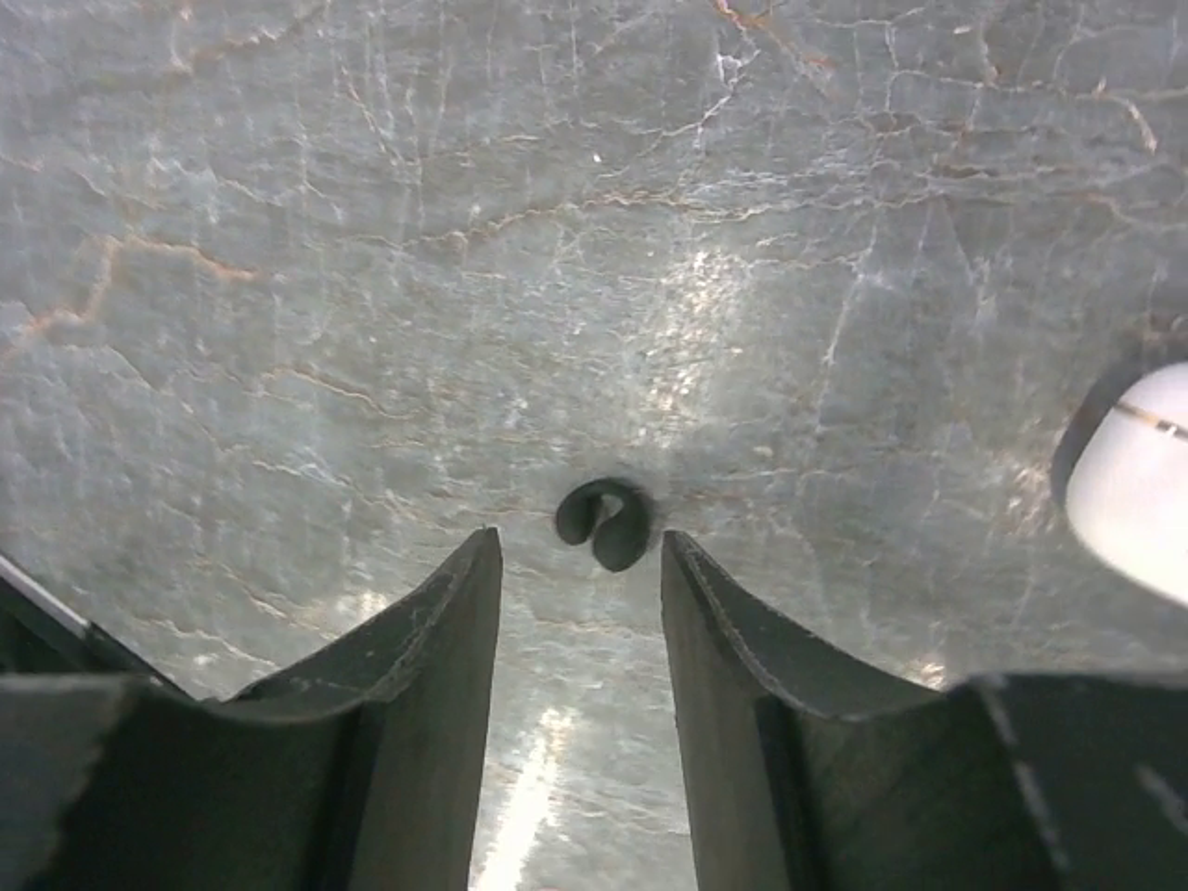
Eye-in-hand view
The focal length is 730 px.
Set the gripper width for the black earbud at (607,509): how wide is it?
I'd say 25 mm.
